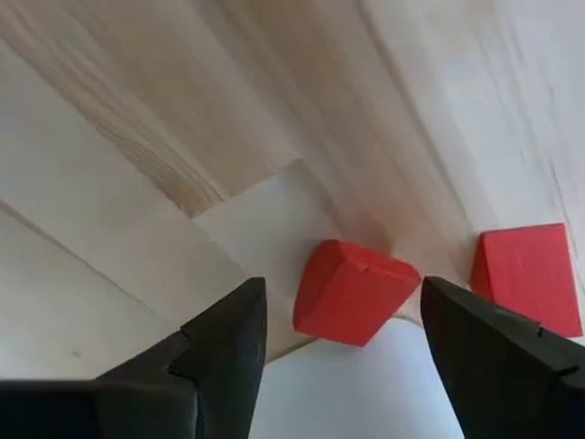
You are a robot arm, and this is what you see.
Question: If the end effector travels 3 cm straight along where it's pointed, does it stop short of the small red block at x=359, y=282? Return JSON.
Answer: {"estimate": false}

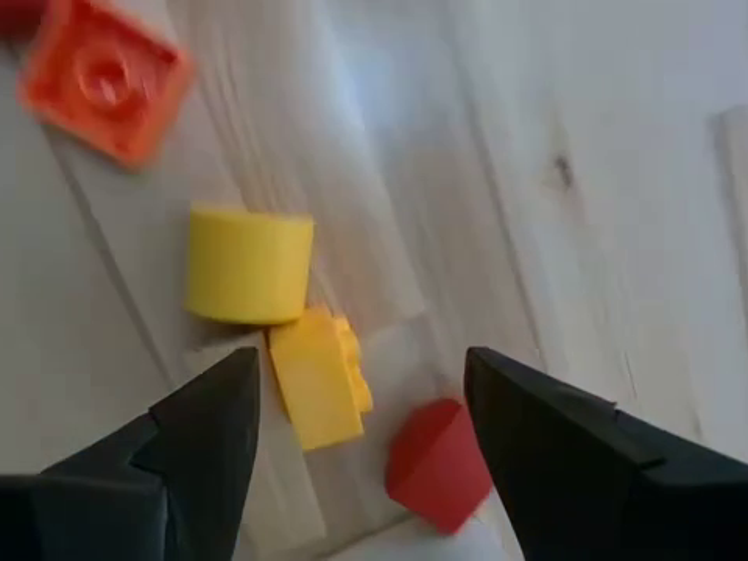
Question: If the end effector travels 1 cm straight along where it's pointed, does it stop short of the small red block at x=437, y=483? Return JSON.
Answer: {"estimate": true}

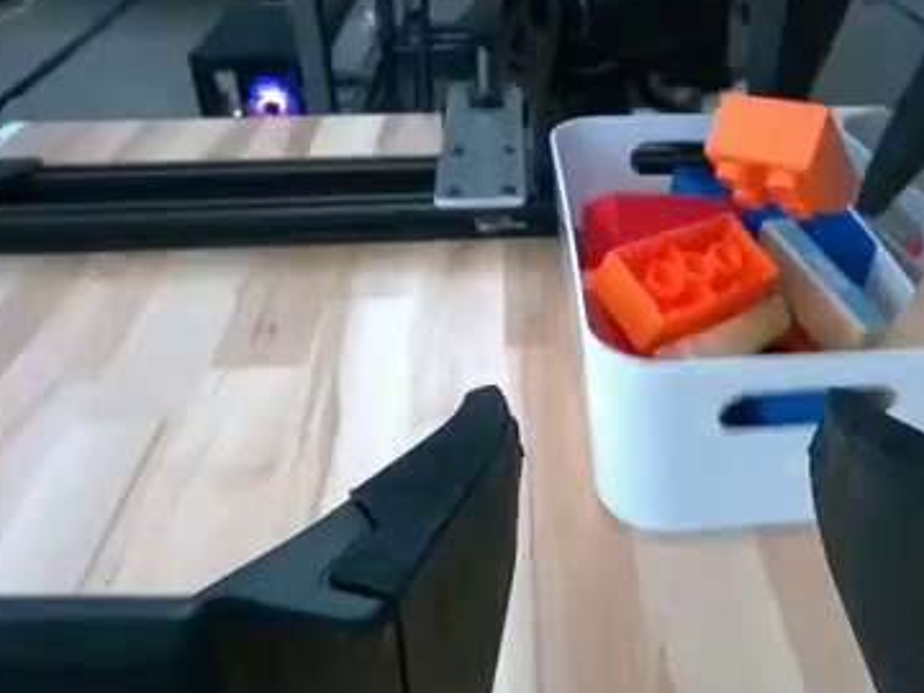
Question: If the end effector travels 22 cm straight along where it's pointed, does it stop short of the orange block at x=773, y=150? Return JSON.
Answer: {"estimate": false}

